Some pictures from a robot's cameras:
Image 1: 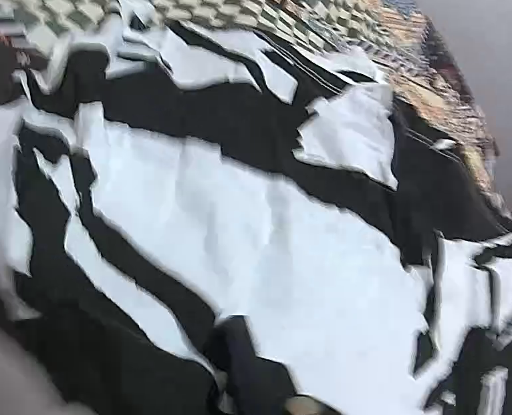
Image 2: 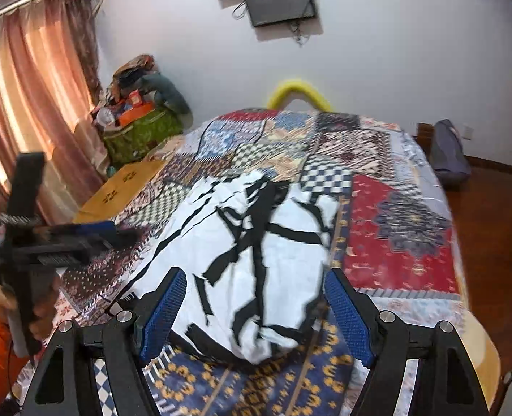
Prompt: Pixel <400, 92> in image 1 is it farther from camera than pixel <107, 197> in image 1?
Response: yes

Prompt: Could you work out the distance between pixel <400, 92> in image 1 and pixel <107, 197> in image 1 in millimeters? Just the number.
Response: 320

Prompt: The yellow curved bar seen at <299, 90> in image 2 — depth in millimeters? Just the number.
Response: 1289

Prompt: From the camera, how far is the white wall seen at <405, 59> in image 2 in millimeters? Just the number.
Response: 887

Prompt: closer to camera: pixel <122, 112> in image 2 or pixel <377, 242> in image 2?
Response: pixel <377, 242> in image 2

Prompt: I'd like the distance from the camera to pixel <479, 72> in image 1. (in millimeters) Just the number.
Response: 1376

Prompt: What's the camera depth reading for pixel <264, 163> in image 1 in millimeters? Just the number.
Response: 158

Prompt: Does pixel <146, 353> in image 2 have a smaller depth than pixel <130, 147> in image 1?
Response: yes

